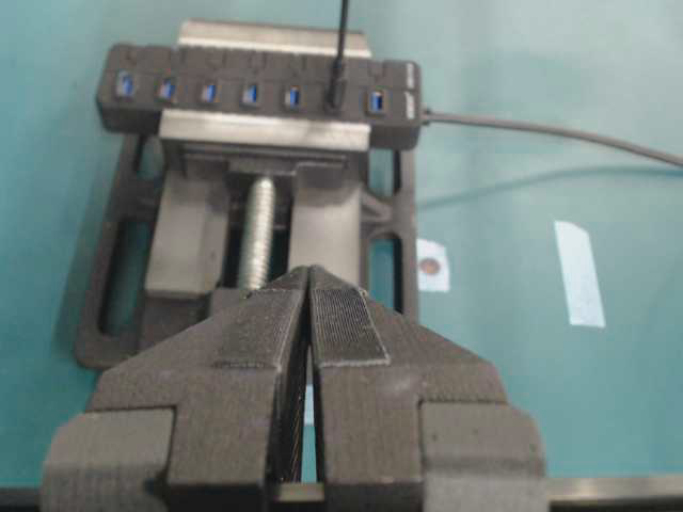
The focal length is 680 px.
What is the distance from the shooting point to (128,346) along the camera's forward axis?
11.99 inches

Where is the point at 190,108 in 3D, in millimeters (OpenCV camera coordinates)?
(-64, -67, 315)

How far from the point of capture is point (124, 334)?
1.011ft

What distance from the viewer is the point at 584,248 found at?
1.164 ft

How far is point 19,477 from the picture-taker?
0.280 metres

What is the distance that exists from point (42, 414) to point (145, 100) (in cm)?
14.8

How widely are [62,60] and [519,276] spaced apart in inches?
11.37

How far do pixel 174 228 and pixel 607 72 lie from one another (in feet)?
0.940

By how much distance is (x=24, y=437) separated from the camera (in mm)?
288

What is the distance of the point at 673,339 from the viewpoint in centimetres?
33.1

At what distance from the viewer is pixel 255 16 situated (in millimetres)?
429

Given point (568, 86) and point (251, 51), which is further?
point (568, 86)

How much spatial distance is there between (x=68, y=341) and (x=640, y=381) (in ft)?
0.877

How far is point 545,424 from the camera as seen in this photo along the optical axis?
0.305 m

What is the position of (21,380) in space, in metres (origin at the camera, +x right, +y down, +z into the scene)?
(-0.137, 0.057, 0.301)

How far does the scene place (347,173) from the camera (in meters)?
0.329

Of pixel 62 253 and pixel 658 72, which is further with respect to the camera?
pixel 658 72

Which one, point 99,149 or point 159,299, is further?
point 99,149

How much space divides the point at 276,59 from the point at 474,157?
12.5cm

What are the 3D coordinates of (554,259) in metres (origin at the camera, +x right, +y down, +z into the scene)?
(0.116, 0.004, 0.350)

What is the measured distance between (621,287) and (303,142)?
6.98 inches
